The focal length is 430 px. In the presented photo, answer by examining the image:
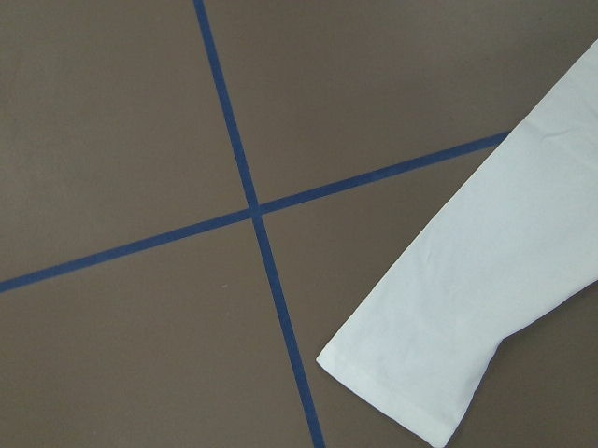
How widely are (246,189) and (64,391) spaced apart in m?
0.251

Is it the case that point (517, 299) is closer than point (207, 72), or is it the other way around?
point (517, 299)

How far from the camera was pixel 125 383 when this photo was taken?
399 millimetres

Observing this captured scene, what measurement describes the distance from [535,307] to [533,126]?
0.170m

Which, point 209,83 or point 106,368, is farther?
point 209,83

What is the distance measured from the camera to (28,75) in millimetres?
441

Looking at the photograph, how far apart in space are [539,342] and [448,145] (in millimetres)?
198

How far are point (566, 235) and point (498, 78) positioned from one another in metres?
0.162

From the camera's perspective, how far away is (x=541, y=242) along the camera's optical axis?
0.398m

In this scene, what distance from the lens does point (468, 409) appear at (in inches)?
15.16

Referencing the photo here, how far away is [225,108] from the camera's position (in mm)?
429

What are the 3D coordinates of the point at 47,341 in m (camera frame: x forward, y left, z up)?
(0.406, 0.236, -0.107)

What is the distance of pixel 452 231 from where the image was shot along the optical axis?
1.325 ft

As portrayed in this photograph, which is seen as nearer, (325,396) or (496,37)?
(325,396)

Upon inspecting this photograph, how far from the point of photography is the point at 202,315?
404 millimetres

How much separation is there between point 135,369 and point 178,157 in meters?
0.203

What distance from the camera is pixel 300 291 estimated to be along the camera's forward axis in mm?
403

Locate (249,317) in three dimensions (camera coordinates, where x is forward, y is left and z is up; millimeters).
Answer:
(402, 47, -84)

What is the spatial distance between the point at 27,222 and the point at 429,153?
0.394 metres

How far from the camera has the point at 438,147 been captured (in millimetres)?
415

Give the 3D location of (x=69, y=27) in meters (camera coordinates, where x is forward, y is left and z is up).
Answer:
(0.446, 0.237, 0.206)
